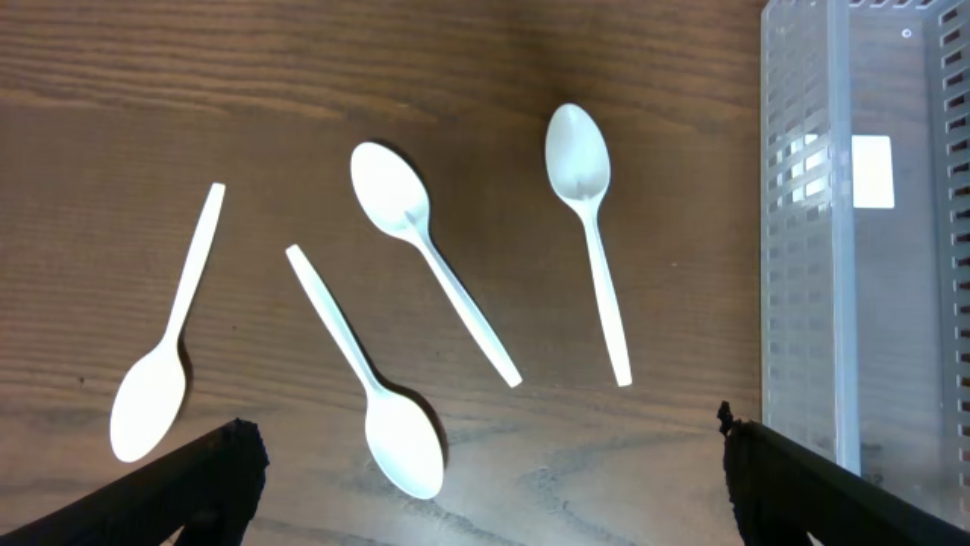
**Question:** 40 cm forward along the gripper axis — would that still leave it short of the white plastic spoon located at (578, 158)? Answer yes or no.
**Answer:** no

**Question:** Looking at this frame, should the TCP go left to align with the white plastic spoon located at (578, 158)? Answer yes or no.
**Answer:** no

